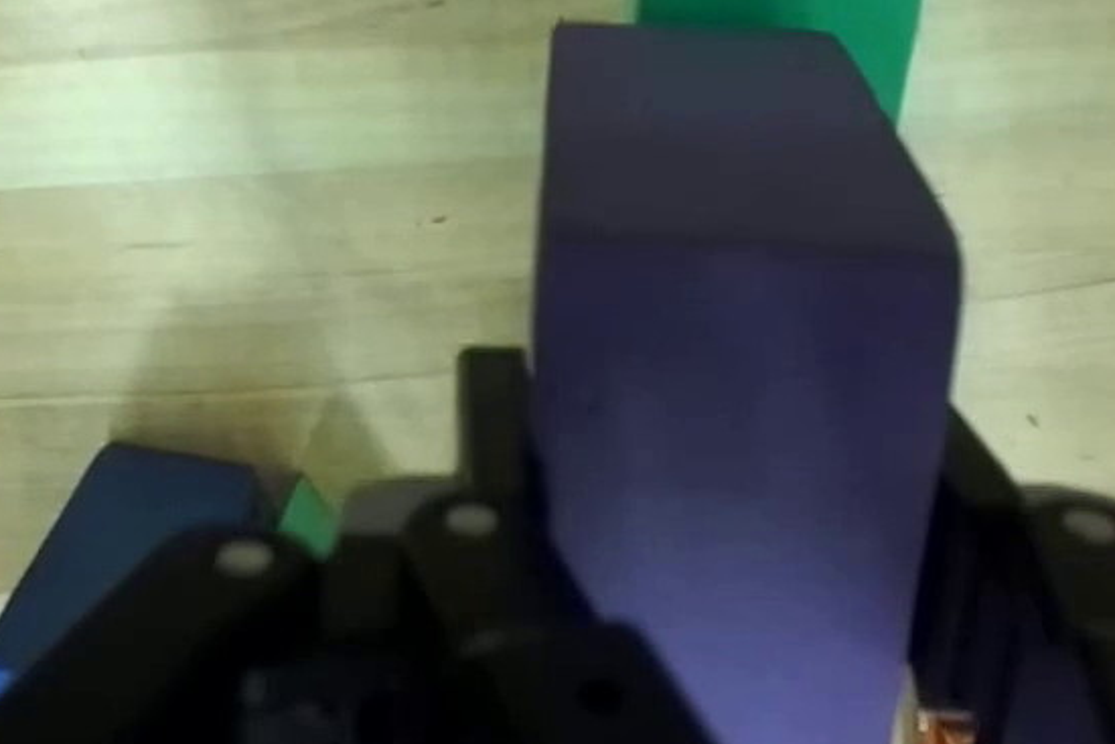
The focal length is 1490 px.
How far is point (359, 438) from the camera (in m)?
0.327
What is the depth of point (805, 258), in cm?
13.0
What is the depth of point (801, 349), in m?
0.132
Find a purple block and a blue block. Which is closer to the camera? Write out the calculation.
Purple block: pixel (745, 260), depth ~ 13.0 cm
Blue block: pixel (151, 493), depth ~ 31.9 cm
Compare the depths: 13.0 < 31.9
Answer: purple block
